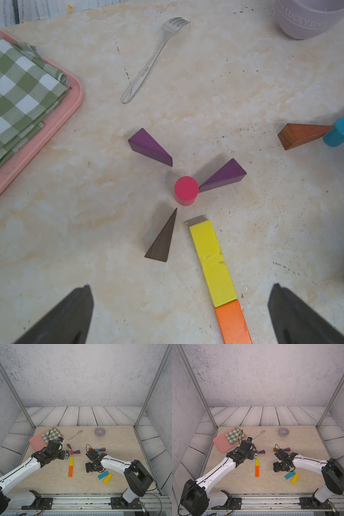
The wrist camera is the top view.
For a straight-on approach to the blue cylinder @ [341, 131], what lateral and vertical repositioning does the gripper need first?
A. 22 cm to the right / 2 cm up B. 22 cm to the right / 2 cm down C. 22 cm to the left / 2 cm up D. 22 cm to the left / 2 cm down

A

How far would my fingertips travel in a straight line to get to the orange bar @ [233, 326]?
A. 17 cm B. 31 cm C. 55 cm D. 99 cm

A

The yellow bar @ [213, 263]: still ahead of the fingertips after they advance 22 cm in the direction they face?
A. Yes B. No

B

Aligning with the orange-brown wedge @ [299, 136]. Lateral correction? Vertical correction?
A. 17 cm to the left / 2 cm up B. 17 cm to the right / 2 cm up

B

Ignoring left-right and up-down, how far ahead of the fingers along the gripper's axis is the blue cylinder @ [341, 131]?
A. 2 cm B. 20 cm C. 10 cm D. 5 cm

B

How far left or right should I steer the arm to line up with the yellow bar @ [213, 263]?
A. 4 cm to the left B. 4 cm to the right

B

